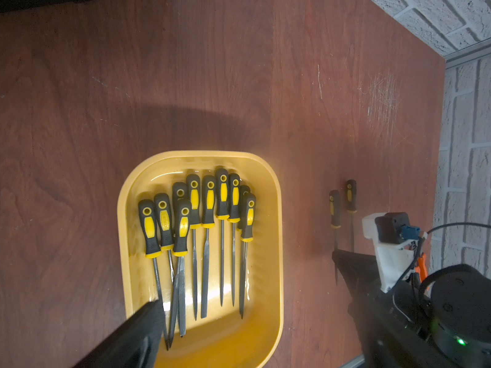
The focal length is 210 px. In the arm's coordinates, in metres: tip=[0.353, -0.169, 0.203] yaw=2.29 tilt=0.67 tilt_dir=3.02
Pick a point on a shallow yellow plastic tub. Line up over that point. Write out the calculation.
Shallow yellow plastic tub: pixel (223, 340)
Where the gripper would land: (188, 230)
Offset right in the picture ≈ 0.044 m
Offset up in the picture ≈ -0.147 m
Picture right, in the arm's axes = (cos(yaw), sin(yaw)) = (cos(2.29), sin(2.29)) = (-0.659, 0.752)
Picture up, in the arm's axes = (-sin(yaw), cos(yaw)) = (-0.752, -0.659)
Move = offset right × picture right + offset up × picture up = 0.044 × (-0.659, 0.752) + (-0.147) × (-0.752, -0.659) = (0.082, 0.130) m
Target = tip + move = (0.353, -0.169) + (0.082, 0.130) = (0.435, -0.039) m
Length of the move = √(0.082² + 0.130²) = 0.154 m
Lined up to begin with (within 0.02 m)? 0.154 ≥ 0.02, so no
